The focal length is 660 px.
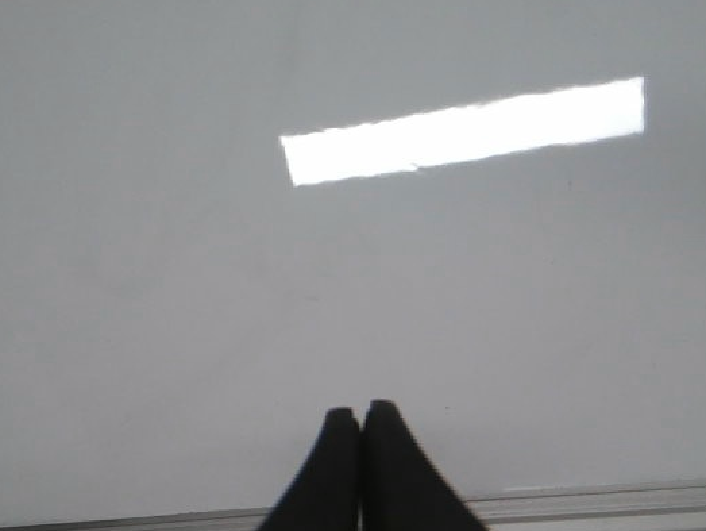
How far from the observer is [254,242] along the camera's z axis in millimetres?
304

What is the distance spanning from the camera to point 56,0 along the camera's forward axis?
1.149 feet

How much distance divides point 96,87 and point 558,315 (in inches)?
9.74

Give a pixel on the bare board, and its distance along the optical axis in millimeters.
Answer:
(131, 303), 305 millimeters

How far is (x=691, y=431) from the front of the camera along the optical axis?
0.848 feet

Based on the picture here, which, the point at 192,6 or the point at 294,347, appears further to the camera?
the point at 192,6

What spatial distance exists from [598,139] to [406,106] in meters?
0.087

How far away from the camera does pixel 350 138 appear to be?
31.0 centimetres

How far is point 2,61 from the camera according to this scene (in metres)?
0.347

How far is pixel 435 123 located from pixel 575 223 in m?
0.078

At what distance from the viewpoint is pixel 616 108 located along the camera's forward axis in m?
0.295

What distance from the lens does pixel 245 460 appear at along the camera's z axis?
0.922ft

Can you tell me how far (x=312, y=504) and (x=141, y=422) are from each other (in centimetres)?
23.0

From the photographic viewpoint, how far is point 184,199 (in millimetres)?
314

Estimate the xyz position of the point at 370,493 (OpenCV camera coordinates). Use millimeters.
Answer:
(2, 31, 90)

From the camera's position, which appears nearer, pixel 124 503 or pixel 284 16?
pixel 124 503

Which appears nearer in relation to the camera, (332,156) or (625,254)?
(625,254)

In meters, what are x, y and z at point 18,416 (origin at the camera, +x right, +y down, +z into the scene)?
(-0.149, 0.068, 0.299)
